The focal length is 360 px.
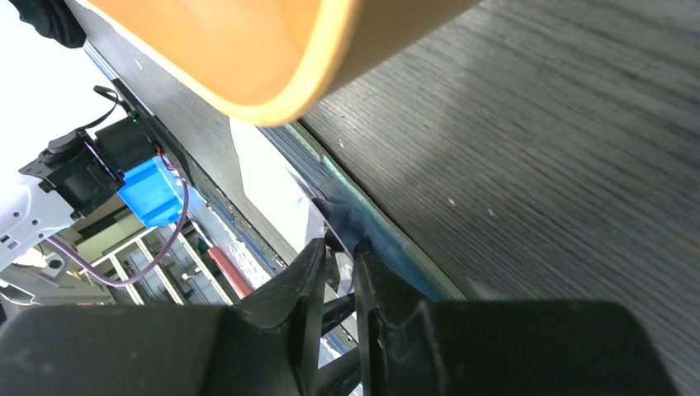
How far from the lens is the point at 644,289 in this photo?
65 mm

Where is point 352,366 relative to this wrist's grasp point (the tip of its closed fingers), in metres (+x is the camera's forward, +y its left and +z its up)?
(0.015, -0.006, -0.058)

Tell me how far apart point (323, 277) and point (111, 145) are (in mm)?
440

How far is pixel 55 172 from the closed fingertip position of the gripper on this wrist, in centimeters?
41.1

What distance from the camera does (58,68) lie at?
63.9 cm

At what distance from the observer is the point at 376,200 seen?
0.125 meters

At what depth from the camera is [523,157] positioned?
68mm

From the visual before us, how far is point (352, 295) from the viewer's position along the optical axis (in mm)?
166

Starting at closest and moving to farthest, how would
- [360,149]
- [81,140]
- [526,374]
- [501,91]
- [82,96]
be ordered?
[526,374], [501,91], [360,149], [81,140], [82,96]

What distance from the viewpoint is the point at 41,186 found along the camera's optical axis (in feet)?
1.276

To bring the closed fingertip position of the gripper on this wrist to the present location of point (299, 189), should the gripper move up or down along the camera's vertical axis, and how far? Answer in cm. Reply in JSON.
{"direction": "up", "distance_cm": 2.3}

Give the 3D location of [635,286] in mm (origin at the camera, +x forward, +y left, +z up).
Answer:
(66, -54, -16)

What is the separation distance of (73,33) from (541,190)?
637 millimetres

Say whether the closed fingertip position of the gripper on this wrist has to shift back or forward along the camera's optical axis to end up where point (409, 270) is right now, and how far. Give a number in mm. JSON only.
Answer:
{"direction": "back", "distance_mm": 25}

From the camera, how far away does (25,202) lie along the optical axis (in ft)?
1.240

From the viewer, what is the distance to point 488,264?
3.80 inches

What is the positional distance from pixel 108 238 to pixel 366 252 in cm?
445.3

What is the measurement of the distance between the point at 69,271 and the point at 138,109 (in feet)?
2.653

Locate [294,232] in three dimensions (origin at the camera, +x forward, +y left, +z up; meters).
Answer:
(0.181, 0.026, -0.015)

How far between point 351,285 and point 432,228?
2.50 inches

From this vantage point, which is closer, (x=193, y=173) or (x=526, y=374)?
(x=526, y=374)

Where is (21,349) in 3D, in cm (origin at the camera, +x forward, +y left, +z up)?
(3.2, 2.9, -1.3)

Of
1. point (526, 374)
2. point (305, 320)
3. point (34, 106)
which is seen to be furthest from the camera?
point (34, 106)

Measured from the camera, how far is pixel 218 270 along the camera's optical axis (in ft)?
13.747

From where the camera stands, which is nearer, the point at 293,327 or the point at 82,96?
the point at 293,327
